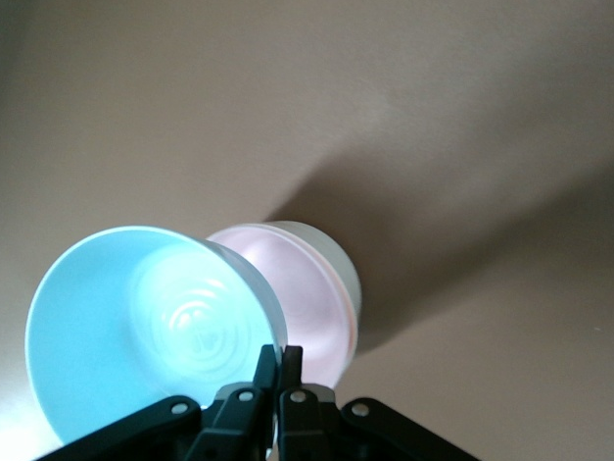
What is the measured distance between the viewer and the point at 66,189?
374 millimetres

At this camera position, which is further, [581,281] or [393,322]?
[393,322]

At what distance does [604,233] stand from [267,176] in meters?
0.200

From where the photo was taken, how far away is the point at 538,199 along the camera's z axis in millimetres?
200

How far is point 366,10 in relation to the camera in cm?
21.0

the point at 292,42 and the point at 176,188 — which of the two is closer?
the point at 292,42

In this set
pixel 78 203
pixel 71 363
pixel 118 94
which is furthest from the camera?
pixel 78 203

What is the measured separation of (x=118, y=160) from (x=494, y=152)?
0.965ft

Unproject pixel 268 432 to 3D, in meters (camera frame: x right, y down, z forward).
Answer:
(-0.012, 0.066, 0.123)

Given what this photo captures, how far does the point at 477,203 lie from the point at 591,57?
0.084m

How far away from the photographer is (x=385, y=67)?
0.703 feet

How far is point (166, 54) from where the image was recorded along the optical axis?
275 millimetres

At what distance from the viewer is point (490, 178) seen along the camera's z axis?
8.17 inches

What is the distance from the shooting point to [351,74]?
0.733 ft

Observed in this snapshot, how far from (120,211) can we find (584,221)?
0.351 metres

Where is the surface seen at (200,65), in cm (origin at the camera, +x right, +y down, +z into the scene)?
(-7.5, -11.6, 26.6)

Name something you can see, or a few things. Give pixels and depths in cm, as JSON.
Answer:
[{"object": "pink bowl", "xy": [311, 309], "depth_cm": 26.7}, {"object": "pink cup", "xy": [345, 273], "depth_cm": 23.8}]

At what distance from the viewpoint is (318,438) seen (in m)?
0.093
